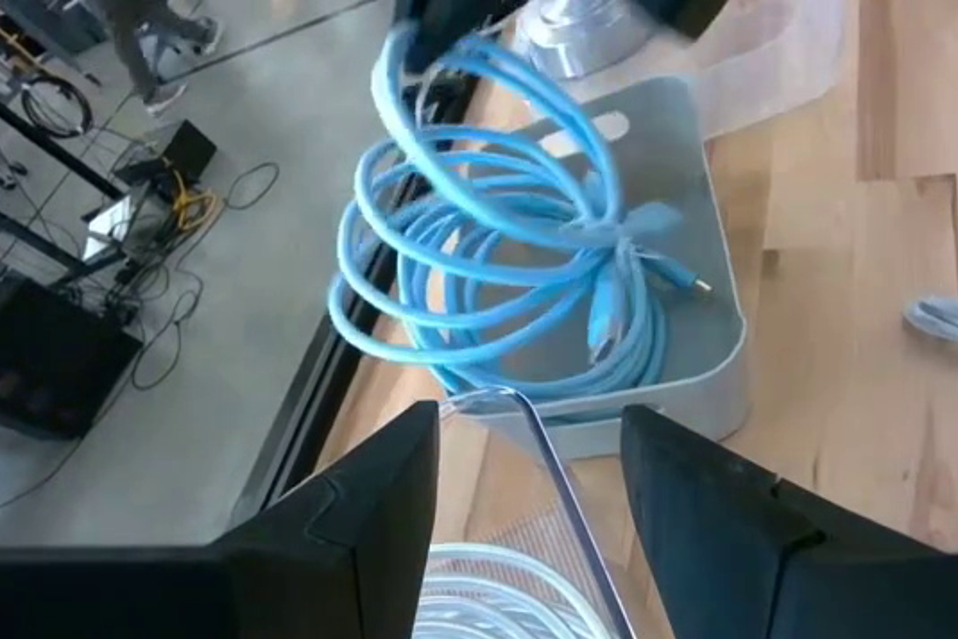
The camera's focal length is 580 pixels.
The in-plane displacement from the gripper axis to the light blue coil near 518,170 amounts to 0.4 inches to the right and 1.1 inches up.
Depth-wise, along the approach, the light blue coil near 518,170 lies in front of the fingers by 8.7 inches.
